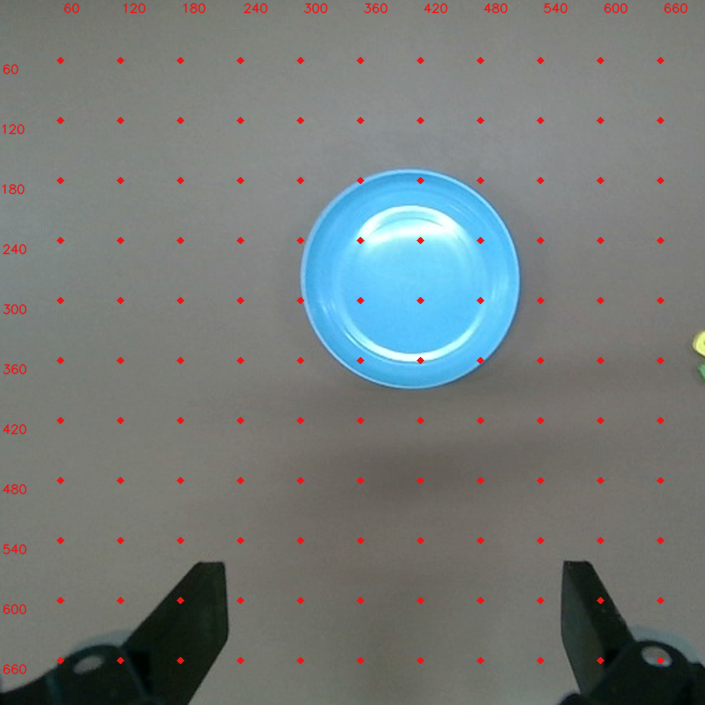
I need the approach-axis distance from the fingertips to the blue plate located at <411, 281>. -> Roughly 37.9 centimeters.
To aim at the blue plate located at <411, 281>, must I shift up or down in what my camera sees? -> Up, in its own frame.
